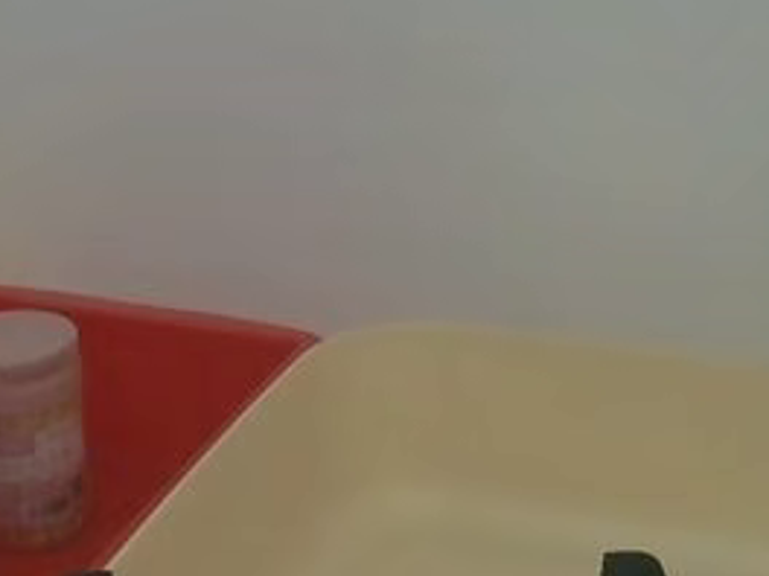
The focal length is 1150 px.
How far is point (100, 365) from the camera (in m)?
0.48
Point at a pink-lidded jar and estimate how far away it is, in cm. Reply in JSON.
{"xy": [7, 362], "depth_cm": 39.9}
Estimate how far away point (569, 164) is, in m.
0.46
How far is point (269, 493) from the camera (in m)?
0.39
